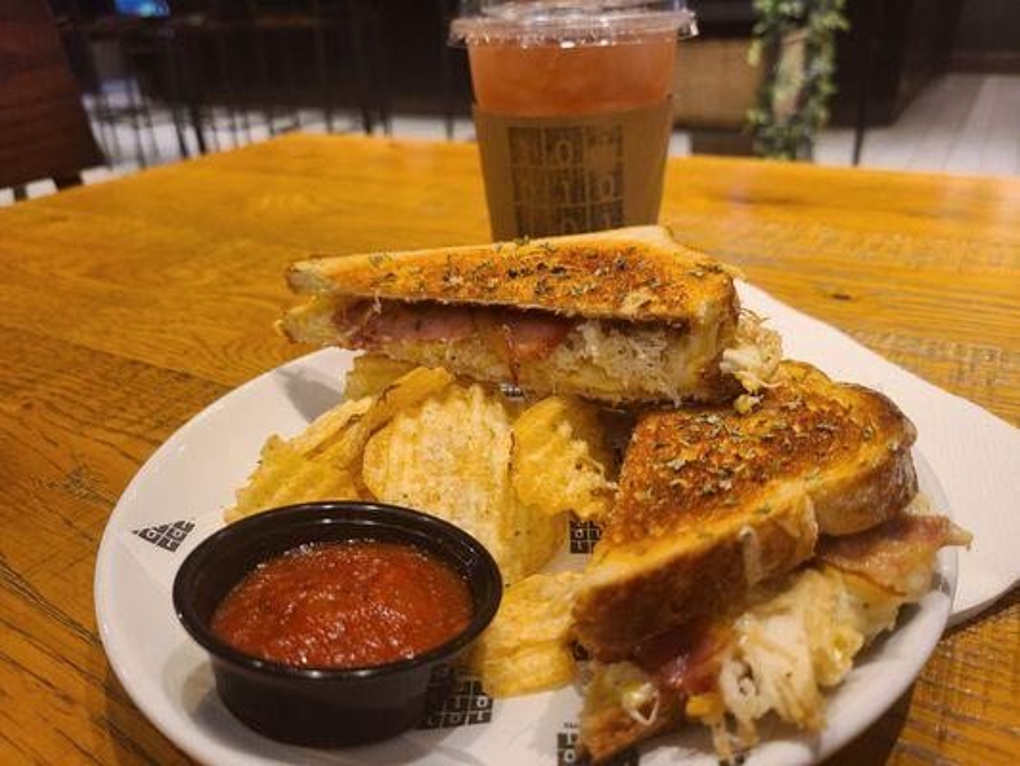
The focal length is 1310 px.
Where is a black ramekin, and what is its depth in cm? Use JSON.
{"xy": [328, 686], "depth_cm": 27.7}
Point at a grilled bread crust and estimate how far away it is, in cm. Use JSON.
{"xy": [544, 276], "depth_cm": 38.4}
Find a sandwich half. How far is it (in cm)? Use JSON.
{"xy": [544, 315], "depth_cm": 37.7}
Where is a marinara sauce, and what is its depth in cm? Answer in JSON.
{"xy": [345, 606], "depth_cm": 30.2}
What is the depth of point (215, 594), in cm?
30.5
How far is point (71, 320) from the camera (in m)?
0.503
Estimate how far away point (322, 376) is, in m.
0.423
